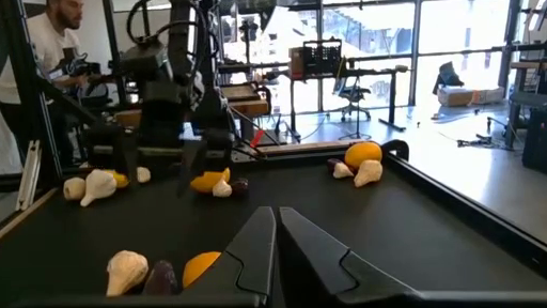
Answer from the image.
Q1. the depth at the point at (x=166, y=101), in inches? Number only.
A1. 16.6

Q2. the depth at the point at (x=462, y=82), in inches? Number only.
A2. 171.5

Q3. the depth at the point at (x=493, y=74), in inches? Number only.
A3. 171.2

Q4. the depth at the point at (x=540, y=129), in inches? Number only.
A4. 112.8

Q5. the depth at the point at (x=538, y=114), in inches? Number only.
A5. 113.0

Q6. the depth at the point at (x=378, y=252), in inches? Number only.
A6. 17.2

